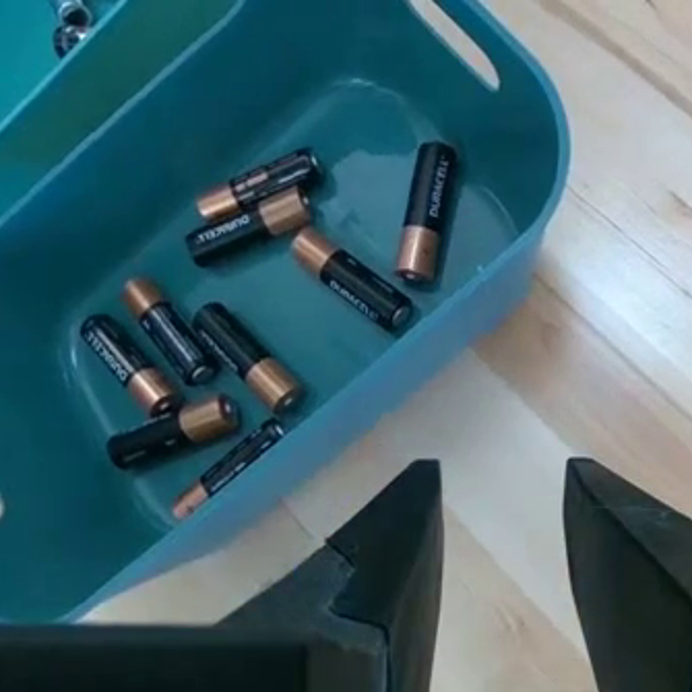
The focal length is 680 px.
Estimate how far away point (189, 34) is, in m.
0.259
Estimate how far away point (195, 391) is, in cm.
25.5
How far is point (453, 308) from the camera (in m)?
0.156
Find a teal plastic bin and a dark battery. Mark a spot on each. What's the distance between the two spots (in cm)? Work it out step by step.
Teal plastic bin: pixel (331, 75), depth ≈ 26.1 cm
Dark battery: pixel (294, 172), depth ≈ 25.3 cm
Difference across the image ≈ 4.2 cm
Depth difference = 26.1 - 25.3 = 0.8 cm
Distance = sqrt(difference across the image^2 + depth difference^2) = sqrt(4.2^2 + 0.8^2) = 4.3 cm
